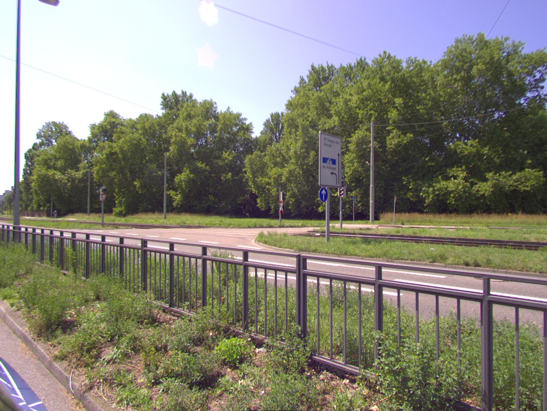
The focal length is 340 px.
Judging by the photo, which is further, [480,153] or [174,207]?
[174,207]

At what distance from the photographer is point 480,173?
38.8 meters

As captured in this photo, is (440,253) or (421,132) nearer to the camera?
(440,253)

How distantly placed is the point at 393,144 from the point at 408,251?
102 ft

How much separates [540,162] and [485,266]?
39.6 meters

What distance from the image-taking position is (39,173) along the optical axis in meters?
80.7

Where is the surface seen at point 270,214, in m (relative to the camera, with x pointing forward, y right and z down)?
(66.20, -0.53, 1.67)

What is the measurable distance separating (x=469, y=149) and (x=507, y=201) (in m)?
6.94

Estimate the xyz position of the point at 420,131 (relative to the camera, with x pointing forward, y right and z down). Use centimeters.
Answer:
(4700, 2042, -1003)

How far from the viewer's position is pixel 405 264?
34.4 ft

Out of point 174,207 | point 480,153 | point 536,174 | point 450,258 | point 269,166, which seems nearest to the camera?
point 450,258

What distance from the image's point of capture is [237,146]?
71867 millimetres

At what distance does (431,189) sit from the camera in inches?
1462

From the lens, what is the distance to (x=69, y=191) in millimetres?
79589

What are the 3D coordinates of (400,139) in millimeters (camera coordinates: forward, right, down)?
(39041, 14567, -7313)

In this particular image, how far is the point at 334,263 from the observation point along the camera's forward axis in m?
11.0

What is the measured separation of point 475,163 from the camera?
38.3 meters

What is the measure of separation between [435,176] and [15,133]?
39992mm

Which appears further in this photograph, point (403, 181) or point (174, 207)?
point (174, 207)

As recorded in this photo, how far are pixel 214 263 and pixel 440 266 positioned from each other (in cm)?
669

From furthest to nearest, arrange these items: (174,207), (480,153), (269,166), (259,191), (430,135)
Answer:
(174,207) > (269,166) > (259,191) > (430,135) > (480,153)

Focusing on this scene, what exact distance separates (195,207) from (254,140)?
19.9 m

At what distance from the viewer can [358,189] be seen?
43097 millimetres
